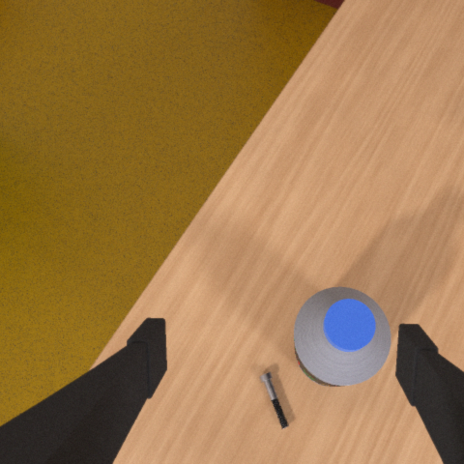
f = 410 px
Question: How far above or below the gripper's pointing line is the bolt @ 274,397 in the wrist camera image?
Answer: That's 14.4 cm down, gripper frame.

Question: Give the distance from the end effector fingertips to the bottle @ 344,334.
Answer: 11.0 cm away.

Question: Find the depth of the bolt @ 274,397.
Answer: I'd estimate 35.8 cm.

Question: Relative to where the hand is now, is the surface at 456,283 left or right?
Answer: Going by the photo, right.

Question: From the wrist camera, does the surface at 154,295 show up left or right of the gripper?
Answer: Looks like left.

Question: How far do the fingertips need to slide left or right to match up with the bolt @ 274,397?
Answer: Estimate: 0.7 cm to the left.

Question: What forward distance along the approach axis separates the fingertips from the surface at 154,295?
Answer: 25.9 cm.

